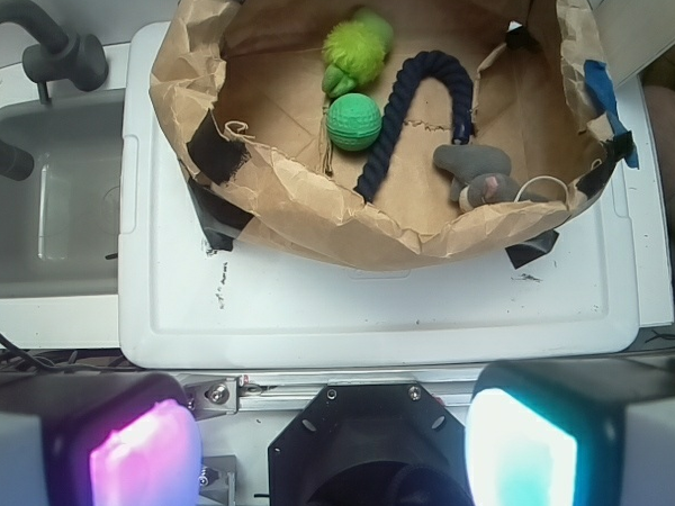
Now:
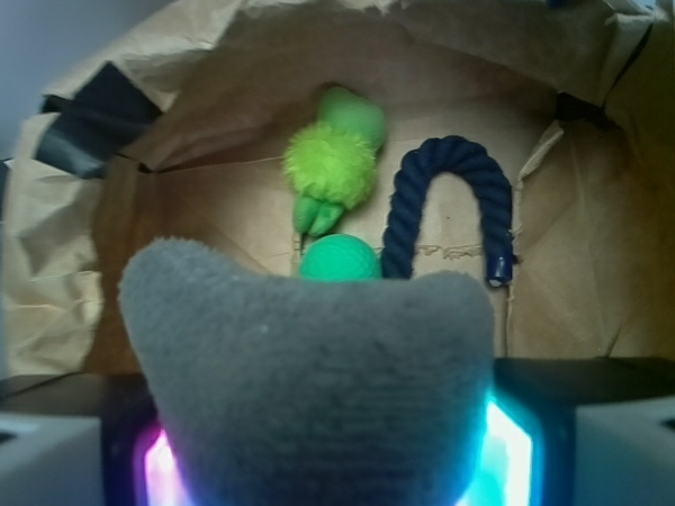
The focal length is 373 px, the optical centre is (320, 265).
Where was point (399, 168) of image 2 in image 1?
[401, 68]
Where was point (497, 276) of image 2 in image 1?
[459, 136]
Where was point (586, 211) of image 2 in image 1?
[521, 109]
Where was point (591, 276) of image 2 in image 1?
[522, 151]
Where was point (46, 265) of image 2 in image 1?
[196, 50]
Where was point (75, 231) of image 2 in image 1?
[214, 38]
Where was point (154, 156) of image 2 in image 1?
[234, 39]
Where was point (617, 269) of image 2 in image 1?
[539, 145]
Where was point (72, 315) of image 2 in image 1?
[209, 78]
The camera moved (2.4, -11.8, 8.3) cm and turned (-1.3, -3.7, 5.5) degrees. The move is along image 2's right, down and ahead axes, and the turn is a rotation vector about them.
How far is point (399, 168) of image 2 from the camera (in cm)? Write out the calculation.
Match in image 1: (401, 68)
Lens distortion: small
Without the rotation = (401, 68) rotated by (1.3, 3.7, -5.5) degrees = (407, 46)
Disparity in y = 46 - 168 = -122 px
Pixels from centre = 46 - 265 = -219 px
Depth = (focal length * move down - pixels from centre * move ahead) / disparity = (373 * (-11.8) - (-219) * 8.3) / (-122) = (-4401.4 - (-1817.7)) / (-122) = -2583.7 / (-122) = 21.2 cm
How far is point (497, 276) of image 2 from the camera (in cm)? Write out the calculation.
Match in image 1: (459, 136)
Lens distortion: small
Without the rotation = (459, 136) rotated by (1.3, 3.7, -5.5) degrees = (474, 109)
Disparity in y = 109 - 276 = -167 px
Pixels from centre = 109 - 265 = -156 px
Depth = (focal length * move down - pixels from centre * move ahead) / disparity = (373 * (-11.8) - (-156) * 8.3) / (-167) = (-4401.4 - (-1294.8)) / (-167) = -3106.6 / (-167) = 18.6 cm
